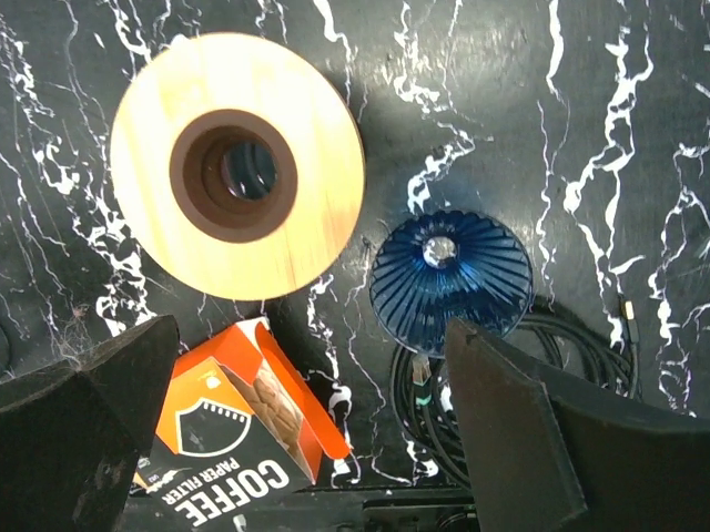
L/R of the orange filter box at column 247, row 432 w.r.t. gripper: Left
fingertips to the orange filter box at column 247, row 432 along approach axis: 6.4 cm
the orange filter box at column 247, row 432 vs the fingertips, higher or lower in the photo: Lower
